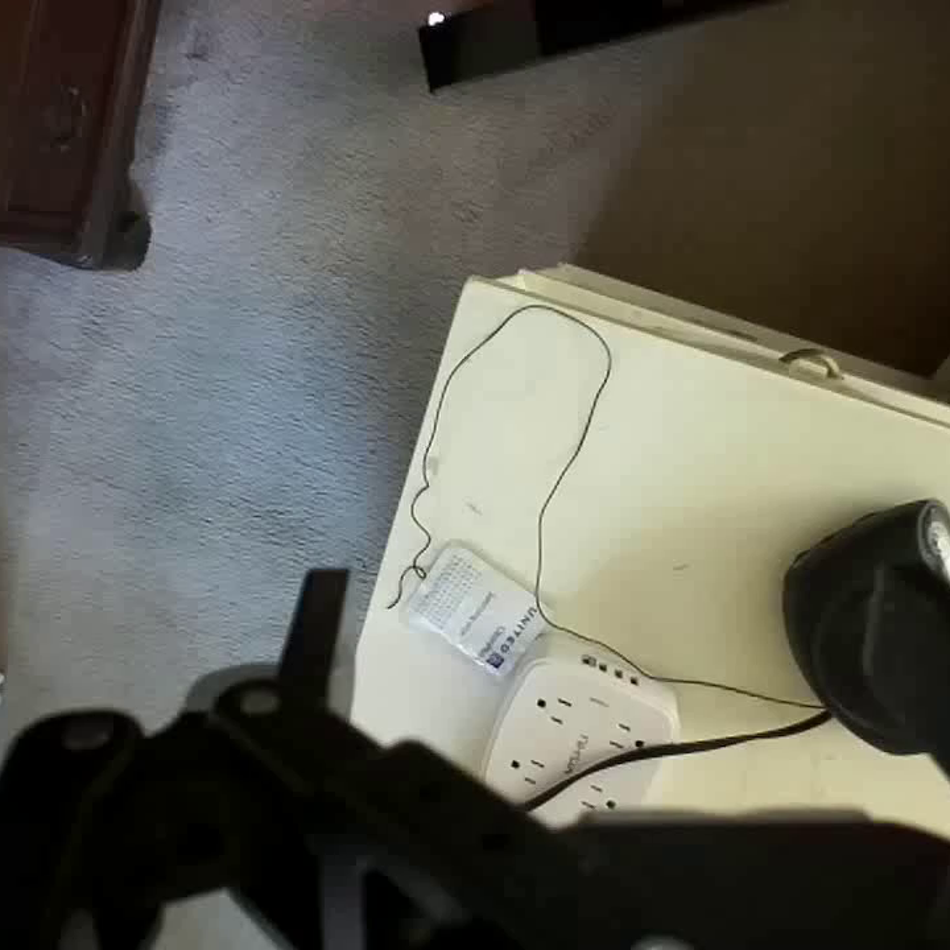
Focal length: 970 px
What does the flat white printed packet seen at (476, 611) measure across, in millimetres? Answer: About 77 mm.
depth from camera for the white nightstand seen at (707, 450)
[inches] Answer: About 22.2 in.
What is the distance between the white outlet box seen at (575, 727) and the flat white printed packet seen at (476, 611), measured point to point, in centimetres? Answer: About 9.3 cm.
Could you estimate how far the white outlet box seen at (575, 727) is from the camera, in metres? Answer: About 0.579 m.
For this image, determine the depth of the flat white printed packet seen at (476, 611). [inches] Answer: About 24.1 in.
